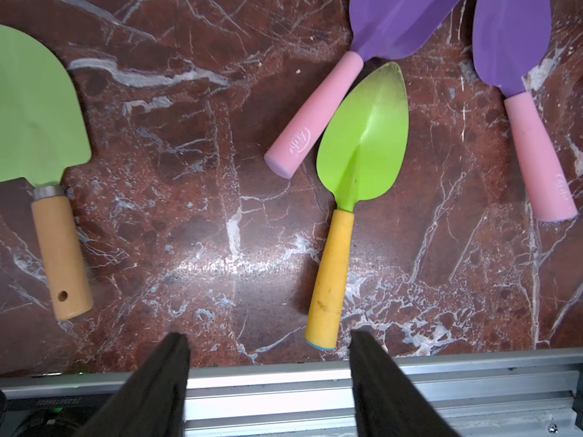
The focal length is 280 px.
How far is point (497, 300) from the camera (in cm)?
27.1
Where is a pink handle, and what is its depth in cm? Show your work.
Pixel: (289, 149)
Endpoints: (274, 171), (357, 53)
Span in the image = √((357 - 274)² + (171 - 53)²) = 144 px
Actual span ≈ 10.5 cm
Distance from the camera = focal length · actual span / span in the image = 280 · 10.5 / 144 = 20.4 cm
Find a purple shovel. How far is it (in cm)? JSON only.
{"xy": [513, 25], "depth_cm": 22.8}
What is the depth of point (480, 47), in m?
0.225
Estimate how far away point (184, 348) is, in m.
0.091
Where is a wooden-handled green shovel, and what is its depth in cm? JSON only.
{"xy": [16, 105], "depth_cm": 19.5}
